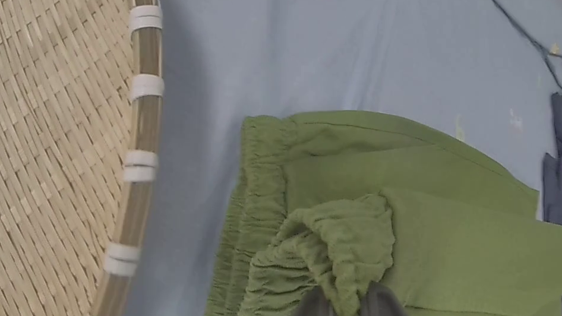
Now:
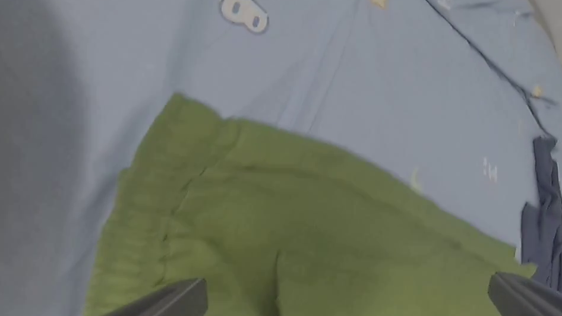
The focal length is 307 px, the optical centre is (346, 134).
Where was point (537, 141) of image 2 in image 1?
[555, 97]
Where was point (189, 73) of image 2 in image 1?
[283, 29]
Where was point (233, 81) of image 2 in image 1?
[316, 35]
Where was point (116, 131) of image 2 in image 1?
[228, 79]
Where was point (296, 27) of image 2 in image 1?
out of view
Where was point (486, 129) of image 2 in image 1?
[512, 83]
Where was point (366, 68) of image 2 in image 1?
[415, 25]
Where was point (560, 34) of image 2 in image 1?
out of view
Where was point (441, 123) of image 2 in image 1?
[476, 75]
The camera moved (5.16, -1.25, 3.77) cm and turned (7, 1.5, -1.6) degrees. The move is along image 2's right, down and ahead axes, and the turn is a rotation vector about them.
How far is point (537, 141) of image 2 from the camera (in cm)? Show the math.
Match in image 1: (555, 97)
Lens distortion: too large to triangulate
Estimated depth ≈ 66.3 cm
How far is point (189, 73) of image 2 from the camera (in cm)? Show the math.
Match in image 1: (283, 29)
Lens distortion: too large to triangulate
Estimated depth ≈ 18.8 cm
